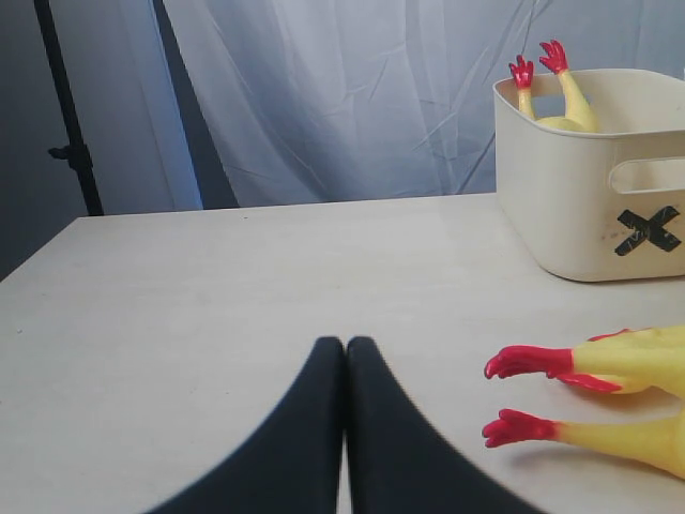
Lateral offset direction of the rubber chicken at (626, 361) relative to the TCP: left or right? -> Right.
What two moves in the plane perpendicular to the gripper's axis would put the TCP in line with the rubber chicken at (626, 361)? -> Right: 18.9 cm / down: 13.4 cm.
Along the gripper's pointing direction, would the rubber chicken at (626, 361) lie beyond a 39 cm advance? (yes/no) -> No.
